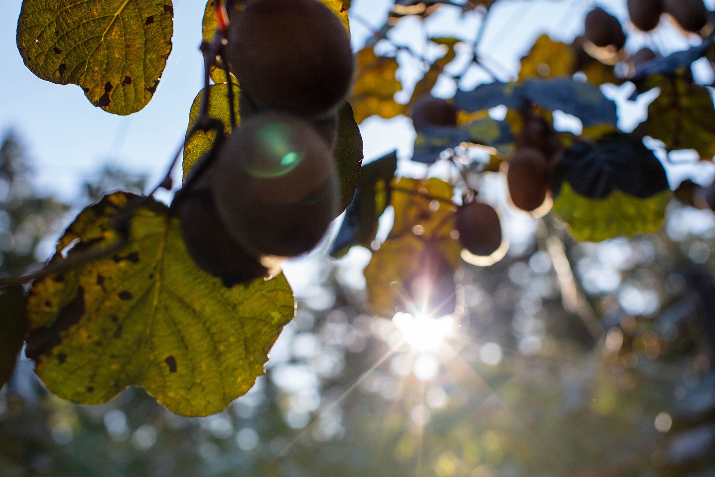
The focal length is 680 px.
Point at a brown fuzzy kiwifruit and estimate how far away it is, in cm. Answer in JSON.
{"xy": [277, 185], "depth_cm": 24.9}
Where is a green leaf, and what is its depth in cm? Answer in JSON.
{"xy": [149, 317], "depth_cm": 33.6}
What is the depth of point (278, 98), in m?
0.27
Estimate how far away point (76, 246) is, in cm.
32.4
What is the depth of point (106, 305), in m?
0.33
